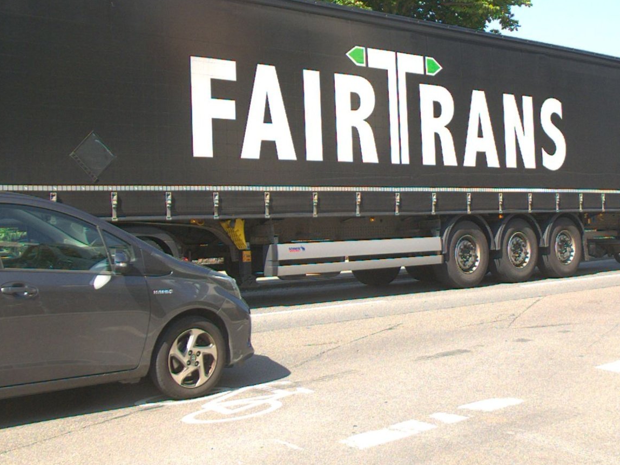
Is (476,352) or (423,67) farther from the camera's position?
(423,67)

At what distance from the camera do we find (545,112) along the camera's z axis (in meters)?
15.2

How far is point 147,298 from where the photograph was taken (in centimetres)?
627

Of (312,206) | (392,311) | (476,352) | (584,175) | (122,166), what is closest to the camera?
(476,352)

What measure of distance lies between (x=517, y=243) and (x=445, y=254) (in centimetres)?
181

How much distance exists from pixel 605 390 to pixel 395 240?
21.3 ft

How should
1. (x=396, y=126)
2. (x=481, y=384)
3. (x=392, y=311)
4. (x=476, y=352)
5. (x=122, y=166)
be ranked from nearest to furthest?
1. (x=481, y=384)
2. (x=476, y=352)
3. (x=122, y=166)
4. (x=392, y=311)
5. (x=396, y=126)

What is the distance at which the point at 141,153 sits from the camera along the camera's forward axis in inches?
403

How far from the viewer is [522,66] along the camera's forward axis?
14.8 metres

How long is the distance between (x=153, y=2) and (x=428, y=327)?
490cm

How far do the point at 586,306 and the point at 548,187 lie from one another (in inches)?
173

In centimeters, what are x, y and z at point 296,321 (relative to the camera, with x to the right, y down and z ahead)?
(-16, 98, 1010)

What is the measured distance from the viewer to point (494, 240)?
14402 mm

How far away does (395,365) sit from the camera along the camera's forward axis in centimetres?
758

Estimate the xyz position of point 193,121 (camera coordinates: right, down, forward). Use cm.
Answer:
(-143, -129, 1069)

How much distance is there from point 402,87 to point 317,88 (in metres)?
1.63

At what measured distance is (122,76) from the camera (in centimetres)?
1016

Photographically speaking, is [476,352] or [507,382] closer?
[507,382]

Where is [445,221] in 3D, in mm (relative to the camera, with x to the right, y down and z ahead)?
(2151, -171, 13785)

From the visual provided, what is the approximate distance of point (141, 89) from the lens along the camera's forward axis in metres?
10.4

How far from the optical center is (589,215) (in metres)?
16.3

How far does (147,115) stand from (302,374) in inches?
169

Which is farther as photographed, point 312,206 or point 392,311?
point 312,206
